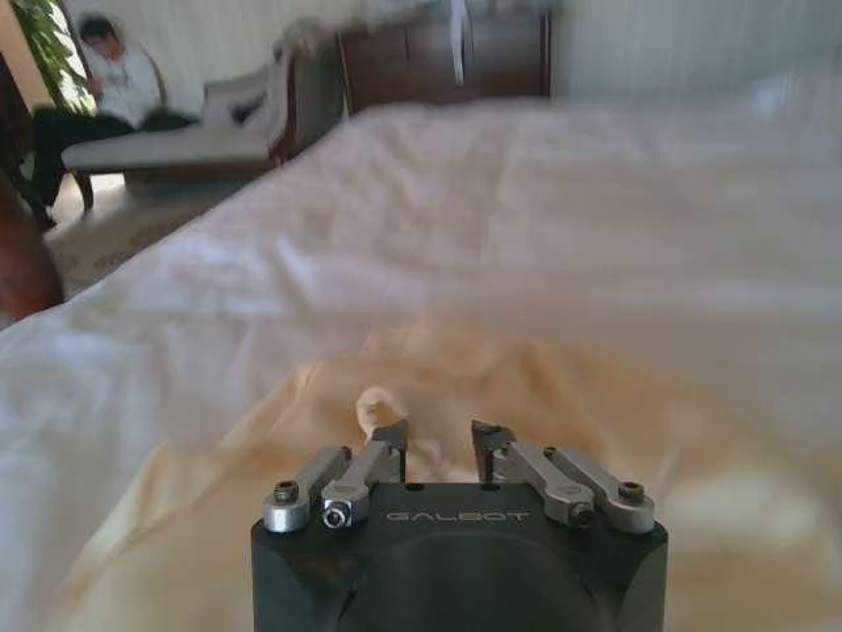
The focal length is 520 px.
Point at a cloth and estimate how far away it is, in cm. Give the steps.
Position in the image: (129, 98)
Opposite edges: (119, 59), (136, 127)
Size in pixels = √((136 - 119)² + (127 - 59)²) = 70 px
True size ≈ 47.2 cm
Depth = focal length · true size / size in pixels = 520 · 47.2 / 70 = 350.6 cm
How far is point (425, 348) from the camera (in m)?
0.378
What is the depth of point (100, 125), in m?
3.414
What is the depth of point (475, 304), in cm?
52.3
